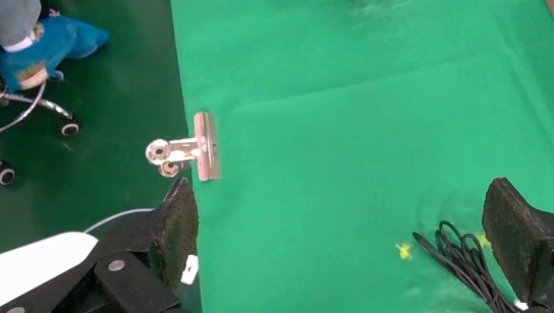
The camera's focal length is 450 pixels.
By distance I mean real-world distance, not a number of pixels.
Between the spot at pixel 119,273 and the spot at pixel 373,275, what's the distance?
0.290 m
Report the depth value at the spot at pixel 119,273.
0.099 m
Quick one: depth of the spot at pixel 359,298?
0.351 m
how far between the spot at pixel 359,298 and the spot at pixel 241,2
0.338 m
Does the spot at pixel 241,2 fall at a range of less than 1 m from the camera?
Yes
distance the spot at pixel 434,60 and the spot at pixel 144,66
1.143 m
